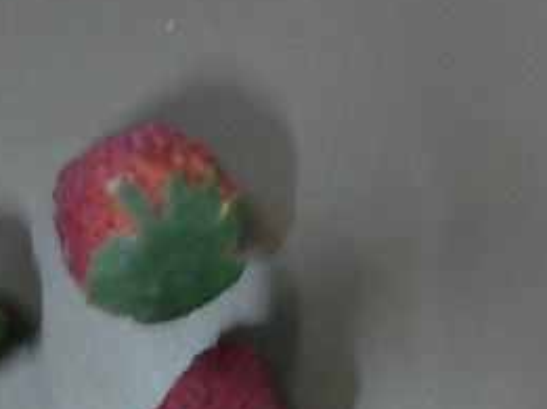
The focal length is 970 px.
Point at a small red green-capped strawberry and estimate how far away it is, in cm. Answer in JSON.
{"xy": [147, 204], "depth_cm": 15.4}
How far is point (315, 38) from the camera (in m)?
0.166
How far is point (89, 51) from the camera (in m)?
0.177
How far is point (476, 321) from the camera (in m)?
0.171
